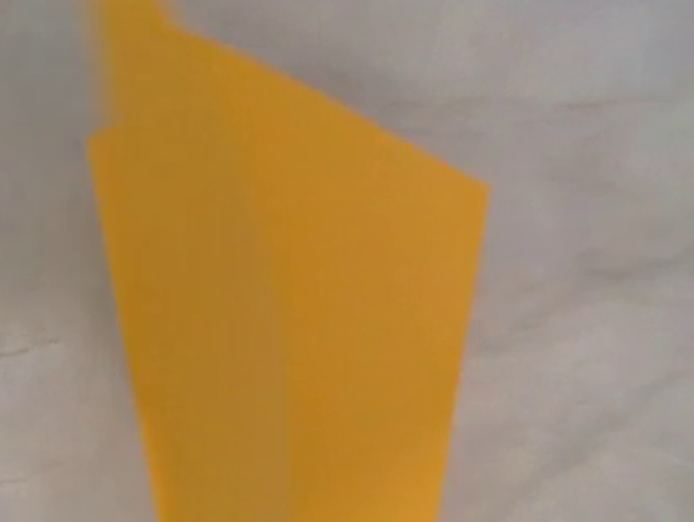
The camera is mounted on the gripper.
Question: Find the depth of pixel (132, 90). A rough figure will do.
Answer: Estimated at 19 cm.

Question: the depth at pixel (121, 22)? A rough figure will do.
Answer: It's 19 cm away.

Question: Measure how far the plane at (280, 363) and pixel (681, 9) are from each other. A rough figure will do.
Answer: 13 cm

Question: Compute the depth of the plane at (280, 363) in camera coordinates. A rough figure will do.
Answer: 19 cm from the camera.

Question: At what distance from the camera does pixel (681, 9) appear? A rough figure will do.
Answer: It's 22 cm away.

